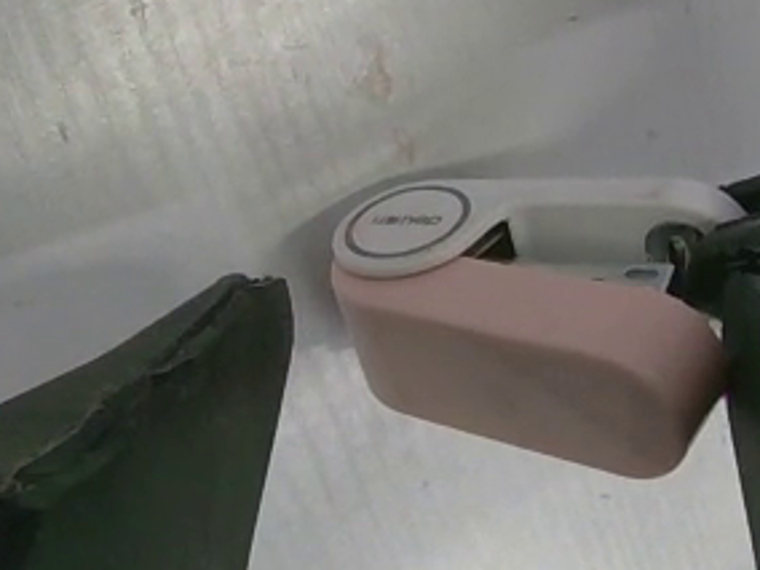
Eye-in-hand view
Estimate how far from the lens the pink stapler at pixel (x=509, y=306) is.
Approx. 6 inches.
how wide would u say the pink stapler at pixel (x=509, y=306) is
Approx. 2 inches.
